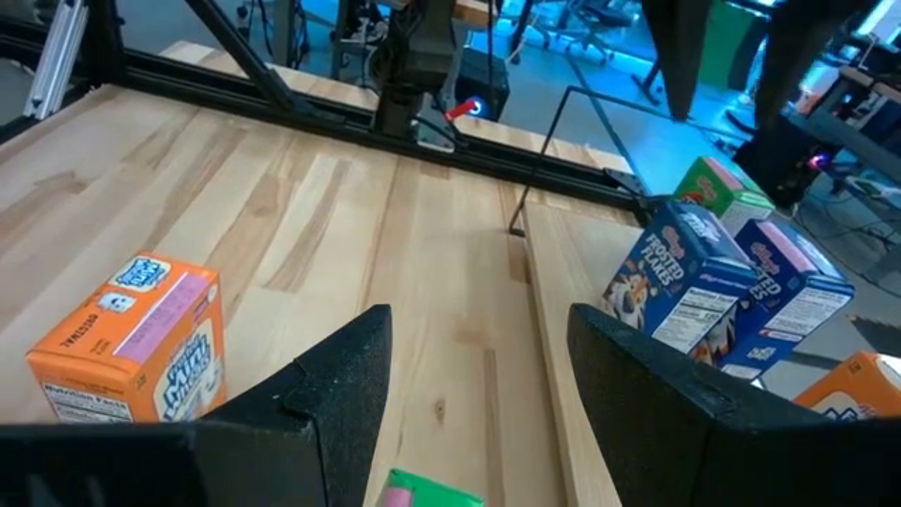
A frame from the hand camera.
Which way should you move, and how far in each direction, so you point directly at the orange cereal box near (855, 395)?
=> Move 21.5 centimeters right and 10.9 centimeters down.
Can you tell me the distance from the gripper's fingers to the blue box near (803, 289)?
=> Around 29.9 centimeters, I'd say.
how far is the hand from the green box near (718, 188) at the finger tips
=> About 37.9 centimeters from the green box near (718, 188).
